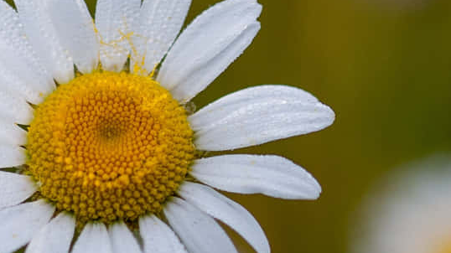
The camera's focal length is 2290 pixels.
Prompt: From this vantage point, how far off is the spot at (104, 115)?
Response: 23.1 centimeters

Prompt: What's the depth to the white petal @ (258, 117)?
Response: 22.9 centimeters

Prompt: So how far away from us is the flower disc florets @ (108, 147) in this picture?
Response: 23.0 centimeters

Prompt: Find the depth of the spot at (67, 64).
Response: 23.7 centimeters

Prompt: The white daisy @ (104, 138) is less than 47 centimeters from camera, true? Write 1 for yes and 0 for no.
Response: 1

